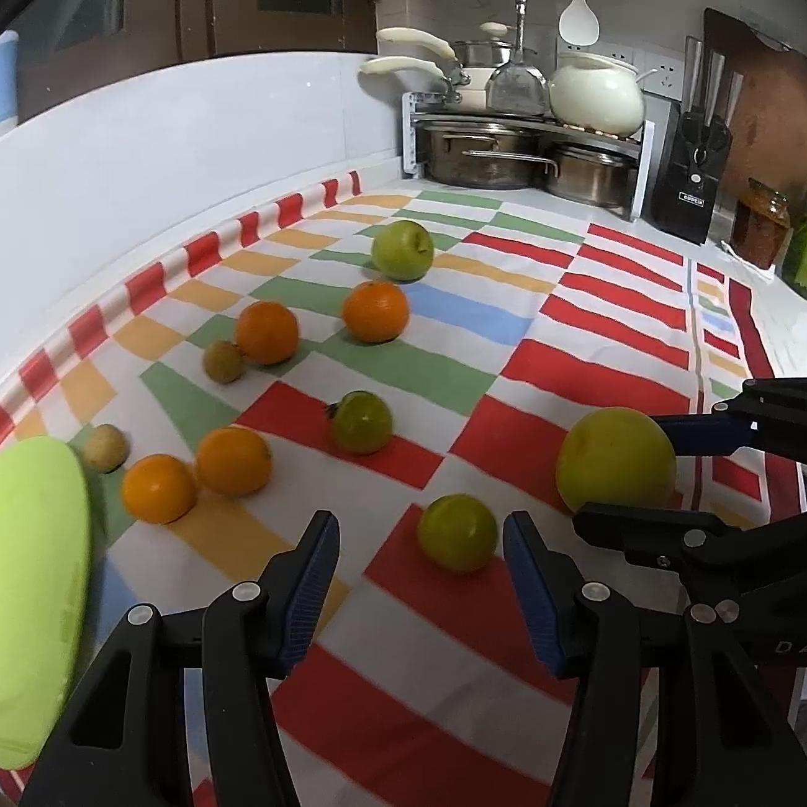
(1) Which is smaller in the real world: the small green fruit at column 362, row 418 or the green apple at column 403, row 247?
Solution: the small green fruit
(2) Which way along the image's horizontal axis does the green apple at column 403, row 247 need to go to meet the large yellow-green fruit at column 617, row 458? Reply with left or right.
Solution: right
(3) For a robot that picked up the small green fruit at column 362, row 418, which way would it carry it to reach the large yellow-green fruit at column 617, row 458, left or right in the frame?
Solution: right
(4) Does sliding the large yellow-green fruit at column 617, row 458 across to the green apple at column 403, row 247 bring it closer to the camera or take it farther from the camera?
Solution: farther
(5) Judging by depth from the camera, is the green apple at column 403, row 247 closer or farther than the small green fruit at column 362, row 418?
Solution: farther
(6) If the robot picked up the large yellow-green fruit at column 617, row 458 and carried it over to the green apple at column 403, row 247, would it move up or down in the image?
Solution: up
